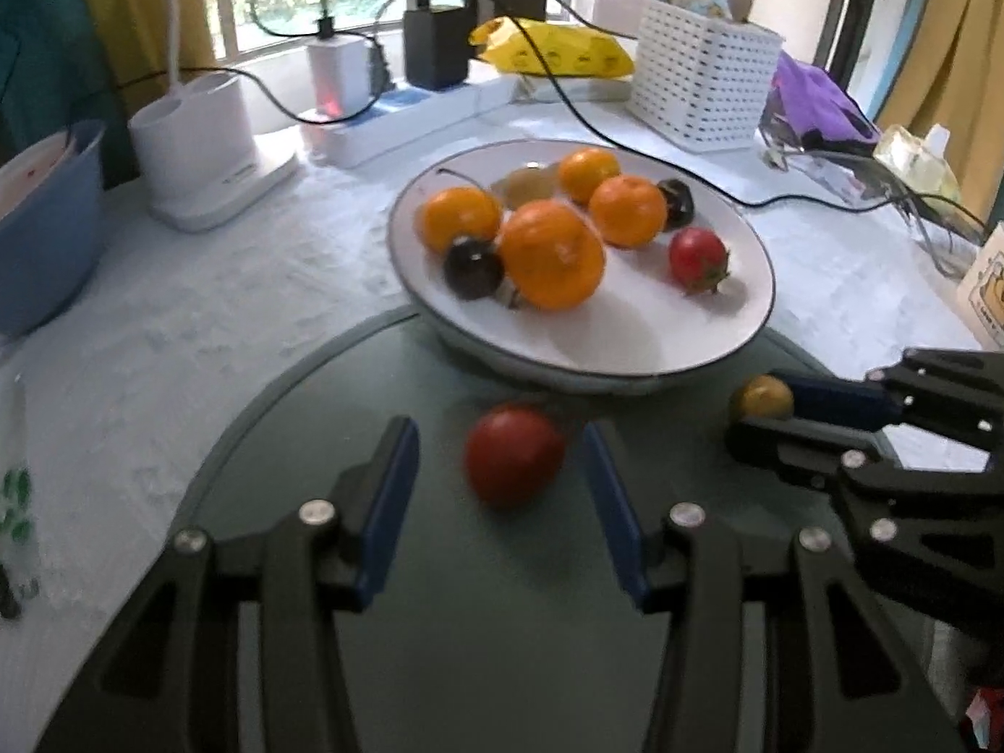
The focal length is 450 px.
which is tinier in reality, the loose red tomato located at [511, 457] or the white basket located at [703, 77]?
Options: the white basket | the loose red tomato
the loose red tomato
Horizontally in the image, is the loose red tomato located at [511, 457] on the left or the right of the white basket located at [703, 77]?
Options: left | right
left
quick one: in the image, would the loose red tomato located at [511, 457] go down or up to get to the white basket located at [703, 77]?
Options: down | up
up
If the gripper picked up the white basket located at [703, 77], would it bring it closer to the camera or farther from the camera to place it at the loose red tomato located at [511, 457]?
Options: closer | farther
closer
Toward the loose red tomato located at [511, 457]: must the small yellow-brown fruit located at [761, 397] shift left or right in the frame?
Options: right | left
left
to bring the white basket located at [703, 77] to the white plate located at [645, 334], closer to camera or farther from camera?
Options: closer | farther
closer
